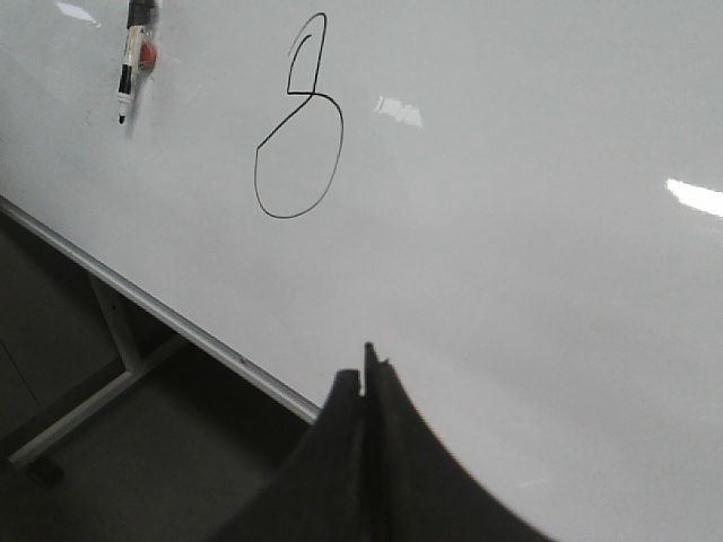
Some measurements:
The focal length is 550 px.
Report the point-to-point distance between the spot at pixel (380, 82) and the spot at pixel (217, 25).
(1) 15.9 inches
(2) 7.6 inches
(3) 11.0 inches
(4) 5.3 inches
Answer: 2
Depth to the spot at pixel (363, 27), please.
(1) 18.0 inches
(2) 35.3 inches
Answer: 1
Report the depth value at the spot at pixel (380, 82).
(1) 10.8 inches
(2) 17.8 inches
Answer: 2
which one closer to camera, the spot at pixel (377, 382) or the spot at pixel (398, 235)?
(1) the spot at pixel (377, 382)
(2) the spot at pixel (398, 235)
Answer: 1
